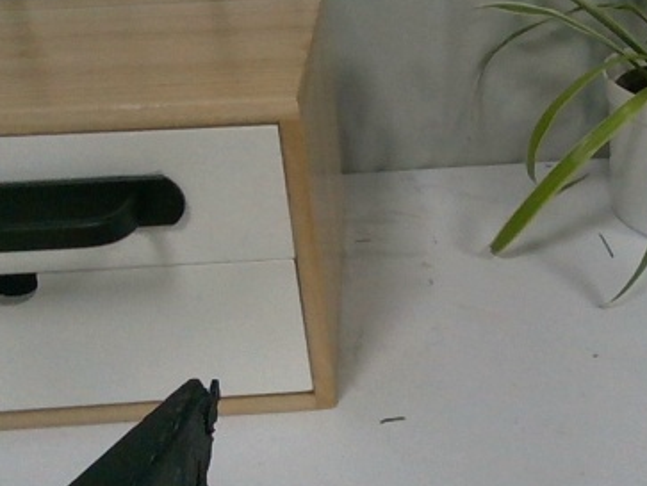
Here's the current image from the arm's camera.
Query: Find how much deeper the surface at (389, 376) is than the surface at (594, 442) in this image. Tell me briefly.
Result: Around 6.8 cm deeper.
Query: So how far away from us is the handle located at (6, 218) in this picture? Tell me briefly.
Result: The camera is 36.9 cm from the handle located at (6, 218).
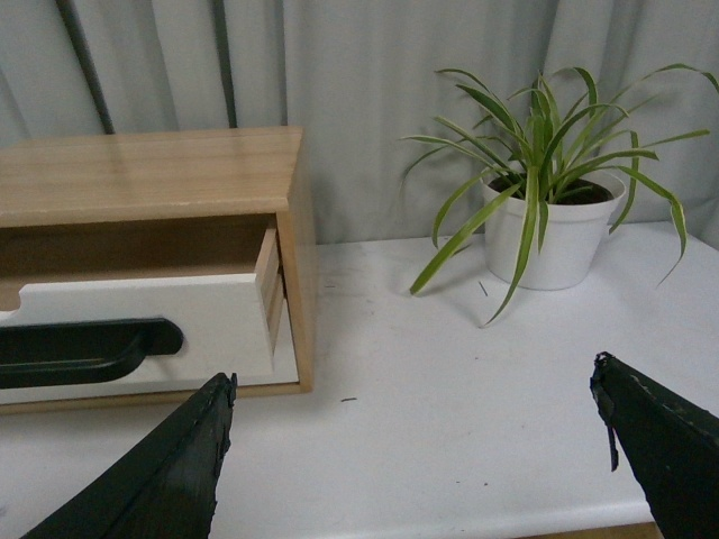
Query: Find how much deeper the surface at (427, 72) is than the drawer located at (215, 309) in this image. Tell me briefly.
Result: Around 32.6 cm deeper.
Query: So how far away from us is the surface at (219, 393) in this picture? Tell me briefly.
Result: The camera is 9.3 cm from the surface at (219, 393).
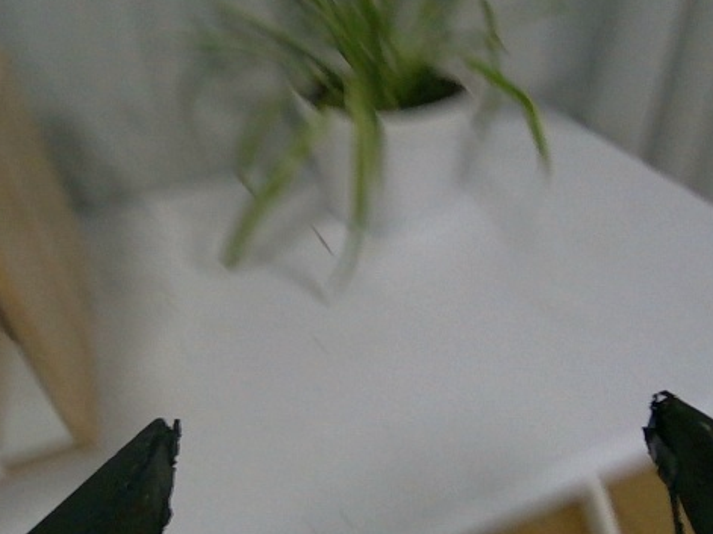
Query: Find how much deeper the surface at (236, 88) is than the surface at (641, 380) in this image. Tell me briefly.
Result: Around 17.9 cm deeper.
Query: So how far away from us is the surface at (495, 400) in this picture? Tell me briefly.
Result: The camera is 45.2 cm from the surface at (495, 400).
